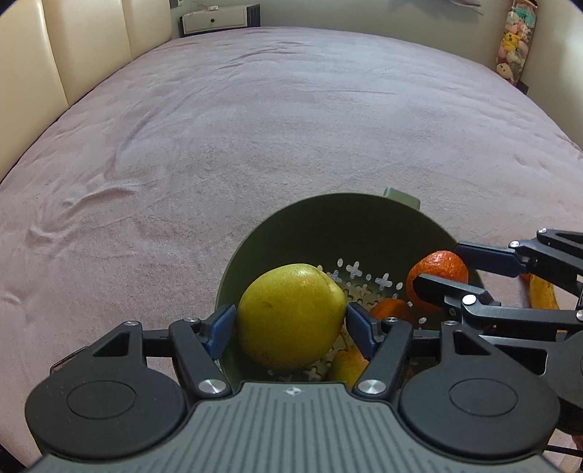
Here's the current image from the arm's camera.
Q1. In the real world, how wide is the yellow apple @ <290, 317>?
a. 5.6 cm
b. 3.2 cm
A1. a

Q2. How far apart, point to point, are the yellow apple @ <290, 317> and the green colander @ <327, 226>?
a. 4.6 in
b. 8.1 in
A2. a

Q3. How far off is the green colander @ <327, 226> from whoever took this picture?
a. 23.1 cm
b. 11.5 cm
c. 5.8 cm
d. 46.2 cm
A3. a

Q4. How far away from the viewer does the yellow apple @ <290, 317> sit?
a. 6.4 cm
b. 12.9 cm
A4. b

